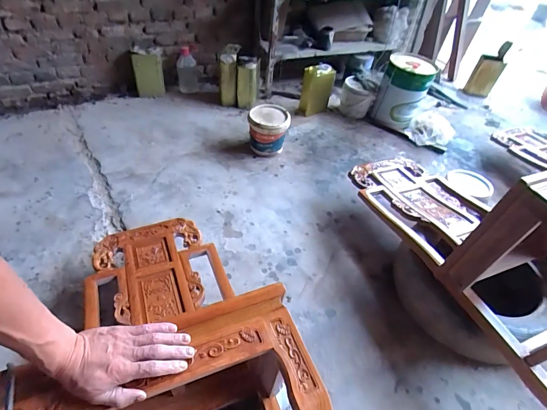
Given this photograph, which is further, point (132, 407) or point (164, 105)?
point (164, 105)

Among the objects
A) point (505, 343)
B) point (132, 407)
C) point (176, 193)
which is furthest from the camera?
point (176, 193)

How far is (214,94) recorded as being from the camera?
2186 mm

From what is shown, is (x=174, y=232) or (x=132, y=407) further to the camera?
(x=174, y=232)

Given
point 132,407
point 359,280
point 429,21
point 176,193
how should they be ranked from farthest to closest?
1. point 429,21
2. point 176,193
3. point 359,280
4. point 132,407

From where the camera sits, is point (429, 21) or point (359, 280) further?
point (429, 21)

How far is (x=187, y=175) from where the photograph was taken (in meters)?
1.533

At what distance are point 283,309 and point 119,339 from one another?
0.252 metres

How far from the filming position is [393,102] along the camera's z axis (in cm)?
185.1

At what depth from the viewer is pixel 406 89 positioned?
1.792m

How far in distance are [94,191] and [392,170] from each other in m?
1.307

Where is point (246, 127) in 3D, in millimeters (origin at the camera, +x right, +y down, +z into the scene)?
(-153, -429, 1867)

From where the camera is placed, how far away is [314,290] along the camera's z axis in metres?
1.246

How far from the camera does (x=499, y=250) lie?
87.9 centimetres

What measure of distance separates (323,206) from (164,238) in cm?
72.6

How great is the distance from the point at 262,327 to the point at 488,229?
27.11 inches

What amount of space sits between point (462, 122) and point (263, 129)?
4.004 ft

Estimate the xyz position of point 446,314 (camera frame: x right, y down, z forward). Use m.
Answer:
(0.540, 0.345, 1.060)

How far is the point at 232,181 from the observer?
1.576m

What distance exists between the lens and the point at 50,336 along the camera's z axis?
1.242 feet

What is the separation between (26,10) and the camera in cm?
167.8

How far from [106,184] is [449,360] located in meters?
1.505

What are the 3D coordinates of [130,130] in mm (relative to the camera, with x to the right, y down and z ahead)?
(-774, -400, 1752)
